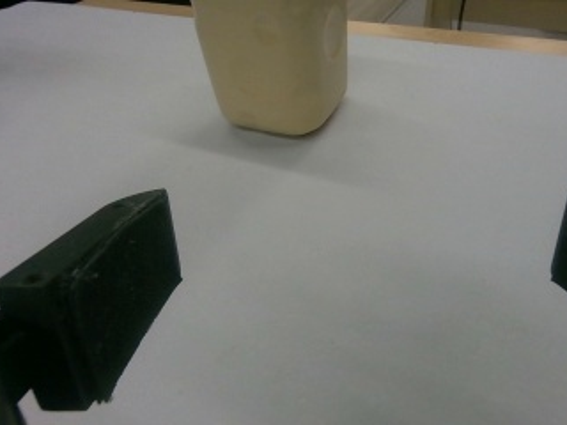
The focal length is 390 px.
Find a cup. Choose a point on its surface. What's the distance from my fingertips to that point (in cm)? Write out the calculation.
Where the fingertips would meet: at (368, 234), depth ≈ 11.2 cm
Cup: at (271, 61), depth ≈ 23.7 cm
Ahead = object depth - fingertip depth = 23.7 - 11.2 = 12.5 cm
Right of the fingertips ≈ -4.9 cm
Down from the fingertips ≈ -10.0 cm
Distance = sqrt(ahead^2 + right^2 + down^2) = sqrt(12.5^2 + (-4.9)^2 + (-10.0)^2) = 16.7 cm
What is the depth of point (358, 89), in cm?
33.3
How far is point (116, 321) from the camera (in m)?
0.07
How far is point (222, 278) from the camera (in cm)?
19.3
